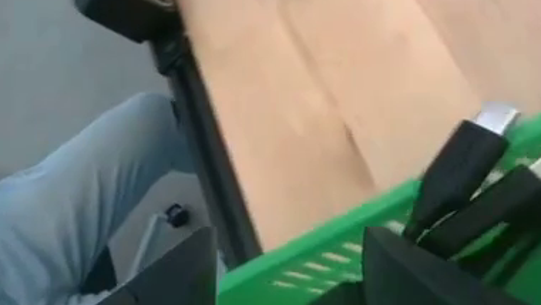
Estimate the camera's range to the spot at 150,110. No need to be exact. 709 millimetres.
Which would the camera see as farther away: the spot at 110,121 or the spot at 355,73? The spot at 110,121.
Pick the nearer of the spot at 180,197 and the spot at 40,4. The spot at 180,197.
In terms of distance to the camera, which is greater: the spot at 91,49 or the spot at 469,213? The spot at 91,49.
